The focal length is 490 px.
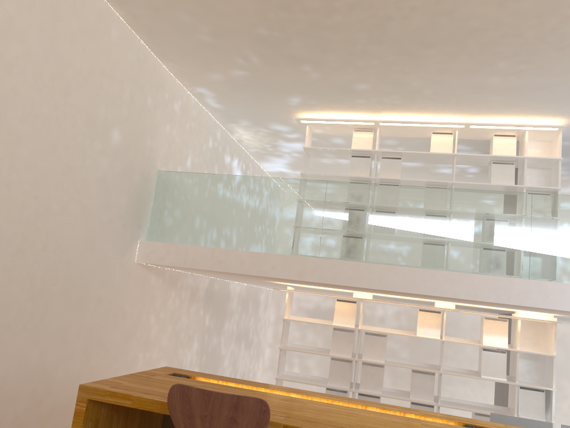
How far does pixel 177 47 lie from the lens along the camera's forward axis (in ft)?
15.8

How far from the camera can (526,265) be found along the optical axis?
4.21 metres

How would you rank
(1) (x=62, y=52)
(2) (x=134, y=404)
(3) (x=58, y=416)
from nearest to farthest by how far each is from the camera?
(2) (x=134, y=404), (1) (x=62, y=52), (3) (x=58, y=416)

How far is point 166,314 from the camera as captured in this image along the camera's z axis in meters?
5.70

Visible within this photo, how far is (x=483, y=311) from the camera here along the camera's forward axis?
23.2 ft

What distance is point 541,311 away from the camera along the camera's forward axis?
457cm

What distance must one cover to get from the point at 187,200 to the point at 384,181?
91.1 inches

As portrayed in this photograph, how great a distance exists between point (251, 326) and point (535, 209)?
5.76 m

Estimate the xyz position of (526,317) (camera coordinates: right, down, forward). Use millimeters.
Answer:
(2502, 1071, 5118)

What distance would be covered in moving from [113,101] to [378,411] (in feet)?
11.4

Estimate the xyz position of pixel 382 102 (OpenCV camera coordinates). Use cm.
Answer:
(107, -122, 543)

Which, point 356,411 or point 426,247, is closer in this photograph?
point 356,411

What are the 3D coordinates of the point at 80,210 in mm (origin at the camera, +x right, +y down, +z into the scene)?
(-1693, -25, 4085)

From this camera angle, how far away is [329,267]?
449 cm

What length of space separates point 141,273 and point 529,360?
4.22 m

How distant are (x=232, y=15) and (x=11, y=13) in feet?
5.60

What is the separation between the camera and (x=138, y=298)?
5.07m

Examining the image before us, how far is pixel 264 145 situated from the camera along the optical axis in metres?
7.45

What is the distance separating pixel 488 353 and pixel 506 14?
3351 mm

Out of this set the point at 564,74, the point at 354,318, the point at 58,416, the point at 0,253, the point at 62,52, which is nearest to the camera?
the point at 0,253

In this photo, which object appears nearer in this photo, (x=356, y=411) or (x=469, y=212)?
(x=356, y=411)

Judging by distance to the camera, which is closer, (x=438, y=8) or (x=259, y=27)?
(x=438, y=8)

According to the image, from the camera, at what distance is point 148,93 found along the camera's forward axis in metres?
4.97
